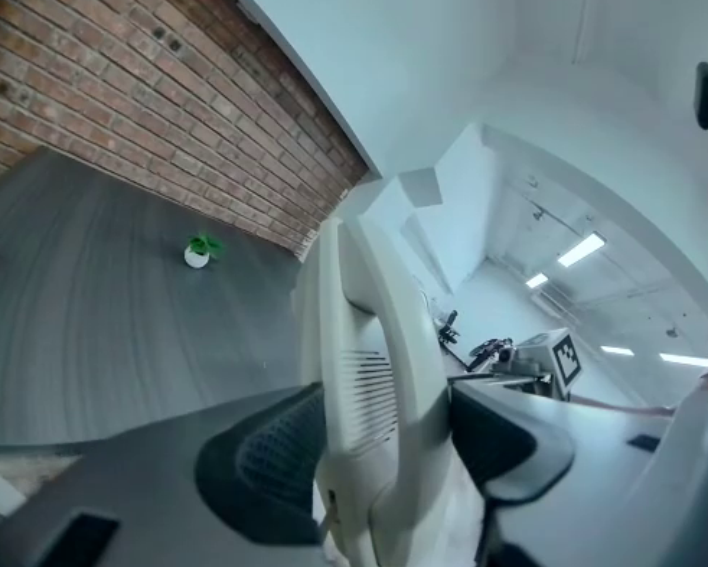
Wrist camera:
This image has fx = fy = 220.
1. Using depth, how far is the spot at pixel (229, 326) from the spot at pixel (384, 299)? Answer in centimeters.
Approximately 47.7 centimeters.
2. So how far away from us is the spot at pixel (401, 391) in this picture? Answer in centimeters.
Maybe 8.0 centimeters.
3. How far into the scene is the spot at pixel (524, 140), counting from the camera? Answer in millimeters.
896 millimeters.
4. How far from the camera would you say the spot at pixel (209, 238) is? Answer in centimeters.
About 53.4 centimeters from the camera.
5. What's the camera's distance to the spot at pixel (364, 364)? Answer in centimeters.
Maybe 10.0 centimeters.
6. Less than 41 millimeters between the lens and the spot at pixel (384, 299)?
No
